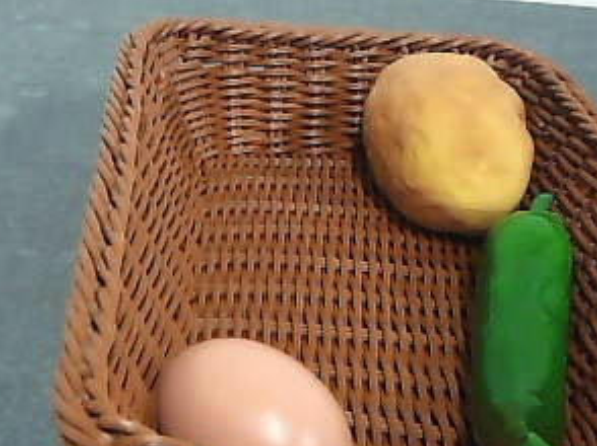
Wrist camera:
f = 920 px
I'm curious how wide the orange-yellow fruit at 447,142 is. ~6.7 centimetres
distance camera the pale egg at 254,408 ~23.4 centimetres
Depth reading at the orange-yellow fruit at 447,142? ~35.2 centimetres
